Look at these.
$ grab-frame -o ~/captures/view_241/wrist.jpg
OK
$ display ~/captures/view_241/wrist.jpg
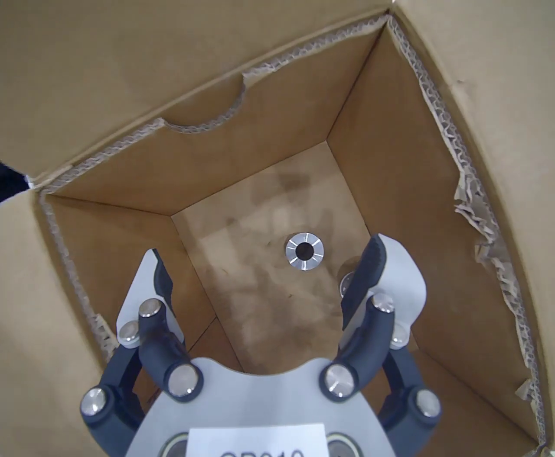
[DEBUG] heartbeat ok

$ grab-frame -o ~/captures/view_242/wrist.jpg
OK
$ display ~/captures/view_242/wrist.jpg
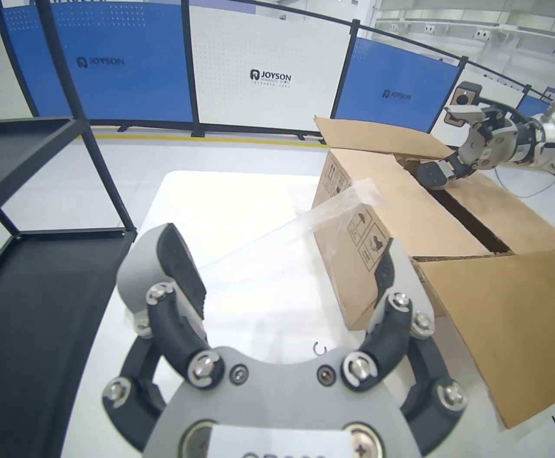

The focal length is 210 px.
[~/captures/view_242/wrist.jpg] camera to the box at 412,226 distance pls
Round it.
8 inches
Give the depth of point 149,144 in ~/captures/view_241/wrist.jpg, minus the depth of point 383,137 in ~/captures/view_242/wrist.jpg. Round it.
-11 inches
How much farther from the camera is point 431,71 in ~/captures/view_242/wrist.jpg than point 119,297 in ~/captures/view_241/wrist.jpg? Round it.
86 inches
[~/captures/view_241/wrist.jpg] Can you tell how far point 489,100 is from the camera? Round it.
4 inches
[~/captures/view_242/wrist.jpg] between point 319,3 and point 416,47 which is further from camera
point 319,3
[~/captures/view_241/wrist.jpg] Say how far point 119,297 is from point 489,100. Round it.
10 inches
